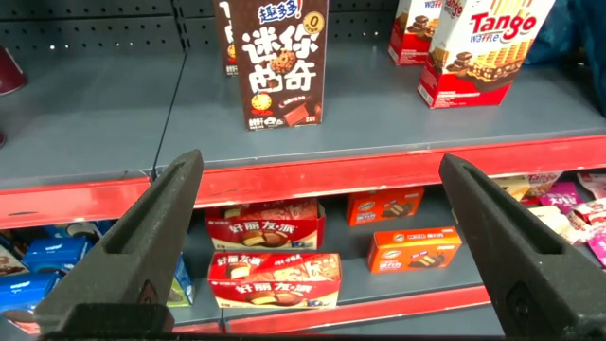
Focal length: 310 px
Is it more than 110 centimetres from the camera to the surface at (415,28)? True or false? False.
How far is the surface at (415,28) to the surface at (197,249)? About 61.6 centimetres.
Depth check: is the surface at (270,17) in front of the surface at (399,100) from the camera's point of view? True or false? True.
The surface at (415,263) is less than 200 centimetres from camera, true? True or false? True.
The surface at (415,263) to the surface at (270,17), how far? About 60.0 centimetres.
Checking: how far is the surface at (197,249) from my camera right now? About 70.4 centimetres.
